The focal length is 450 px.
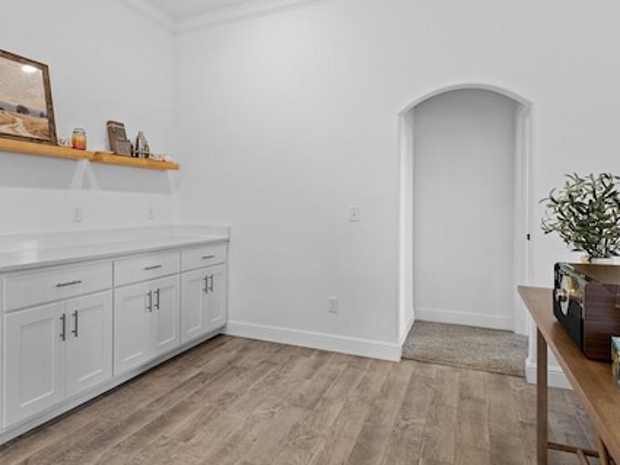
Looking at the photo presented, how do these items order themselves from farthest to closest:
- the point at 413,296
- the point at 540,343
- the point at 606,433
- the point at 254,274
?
1. the point at 413,296
2. the point at 254,274
3. the point at 540,343
4. the point at 606,433

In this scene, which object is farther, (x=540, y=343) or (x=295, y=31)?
(x=295, y=31)

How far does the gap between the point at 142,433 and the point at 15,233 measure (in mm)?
1495

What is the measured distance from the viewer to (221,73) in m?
4.03

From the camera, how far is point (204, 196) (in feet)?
13.6

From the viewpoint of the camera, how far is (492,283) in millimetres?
4572

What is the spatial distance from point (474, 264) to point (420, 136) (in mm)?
1405

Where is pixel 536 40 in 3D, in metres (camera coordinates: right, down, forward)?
(1.54, -1.33, 3.17)

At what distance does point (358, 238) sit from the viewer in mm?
3667

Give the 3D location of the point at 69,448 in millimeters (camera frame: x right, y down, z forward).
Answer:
(-1216, 1087, 2181)

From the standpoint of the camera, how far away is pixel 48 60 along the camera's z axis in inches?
115

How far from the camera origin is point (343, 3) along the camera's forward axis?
11.9 feet

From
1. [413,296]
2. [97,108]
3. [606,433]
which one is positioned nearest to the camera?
[606,433]

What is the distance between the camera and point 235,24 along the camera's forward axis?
13.0 feet

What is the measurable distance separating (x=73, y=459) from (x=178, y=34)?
3689mm

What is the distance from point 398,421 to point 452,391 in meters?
0.62

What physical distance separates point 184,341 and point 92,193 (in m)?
1.37

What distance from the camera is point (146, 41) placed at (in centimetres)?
385

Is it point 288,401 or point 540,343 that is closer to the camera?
point 540,343

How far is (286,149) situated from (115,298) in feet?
6.19

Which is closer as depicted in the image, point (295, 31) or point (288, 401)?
point (288, 401)

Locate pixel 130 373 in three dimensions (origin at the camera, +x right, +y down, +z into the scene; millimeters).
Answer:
(-1222, 958, 2955)

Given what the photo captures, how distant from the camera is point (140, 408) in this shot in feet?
8.63
